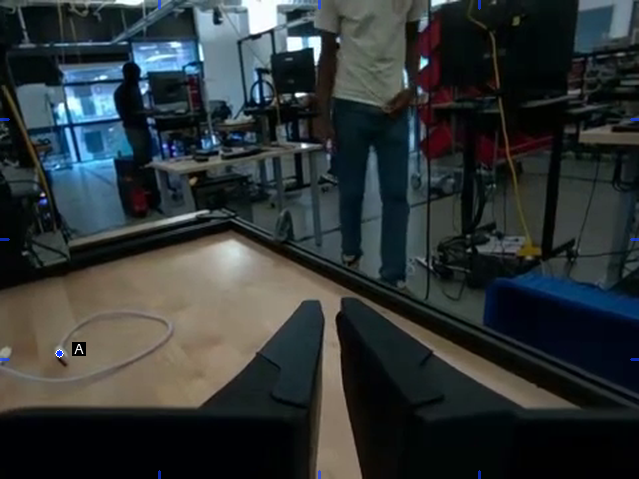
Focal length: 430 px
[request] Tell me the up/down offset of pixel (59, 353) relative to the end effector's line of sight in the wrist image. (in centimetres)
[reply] down 21.3 cm
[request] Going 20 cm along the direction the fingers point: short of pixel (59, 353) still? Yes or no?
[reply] yes
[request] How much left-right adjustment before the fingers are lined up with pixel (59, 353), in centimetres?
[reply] left 25.0 cm
